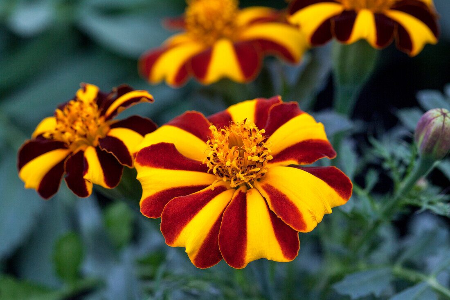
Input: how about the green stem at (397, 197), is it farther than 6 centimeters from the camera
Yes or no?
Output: Yes.
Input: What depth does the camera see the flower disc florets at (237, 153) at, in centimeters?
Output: 13.3 centimeters.
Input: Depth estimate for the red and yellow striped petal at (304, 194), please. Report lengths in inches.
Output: 4.8 inches.
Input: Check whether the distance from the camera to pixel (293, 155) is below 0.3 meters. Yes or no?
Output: Yes.
